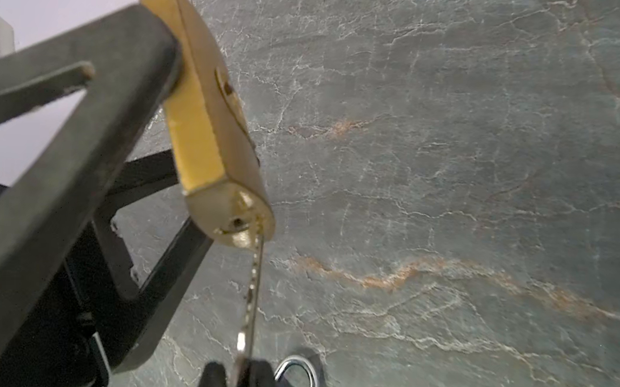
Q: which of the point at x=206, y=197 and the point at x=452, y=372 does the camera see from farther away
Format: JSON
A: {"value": "point at x=452, y=372"}
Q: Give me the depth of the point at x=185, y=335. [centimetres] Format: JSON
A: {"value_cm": 32.1}
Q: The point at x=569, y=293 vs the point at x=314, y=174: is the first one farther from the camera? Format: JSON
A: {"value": false}
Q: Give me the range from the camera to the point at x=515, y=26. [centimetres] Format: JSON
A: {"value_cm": 27.3}
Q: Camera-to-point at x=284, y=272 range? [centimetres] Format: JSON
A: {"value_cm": 29.5}
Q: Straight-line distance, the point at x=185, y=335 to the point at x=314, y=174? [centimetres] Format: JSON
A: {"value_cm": 16.2}
